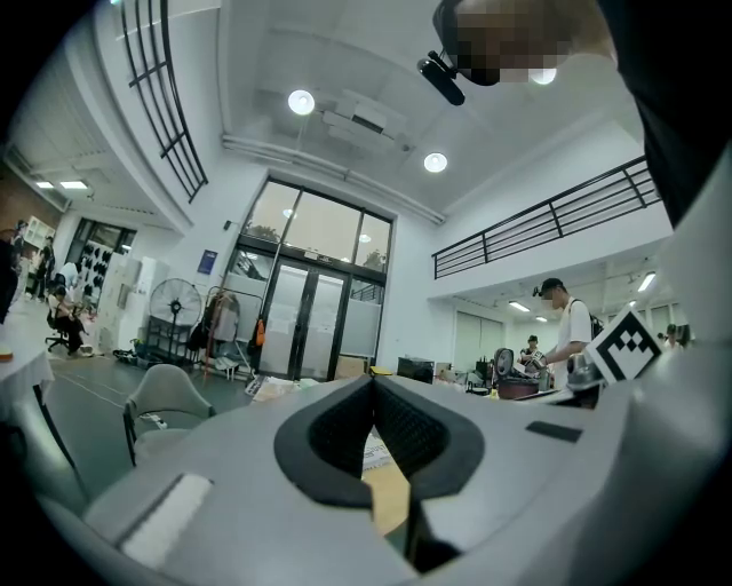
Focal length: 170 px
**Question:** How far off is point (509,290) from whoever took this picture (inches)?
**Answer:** The depth is 113.0 in.

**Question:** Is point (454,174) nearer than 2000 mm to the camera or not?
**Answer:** no

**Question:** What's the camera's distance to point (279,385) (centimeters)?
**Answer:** Around 252.4 cm.

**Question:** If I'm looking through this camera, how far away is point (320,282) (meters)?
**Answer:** Looks like 3.459 m.

